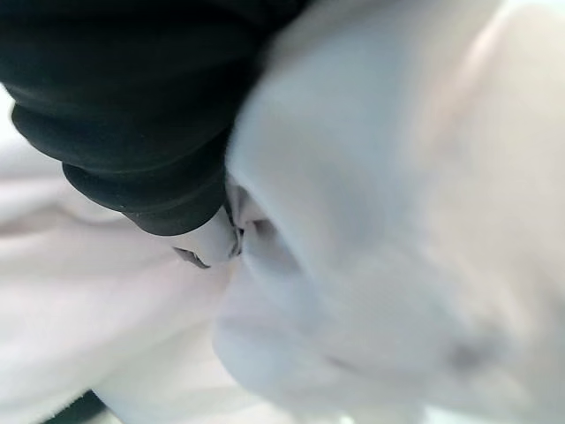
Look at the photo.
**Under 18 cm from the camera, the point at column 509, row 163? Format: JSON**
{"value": true}

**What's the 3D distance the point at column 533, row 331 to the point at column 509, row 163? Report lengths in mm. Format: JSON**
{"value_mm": 52}

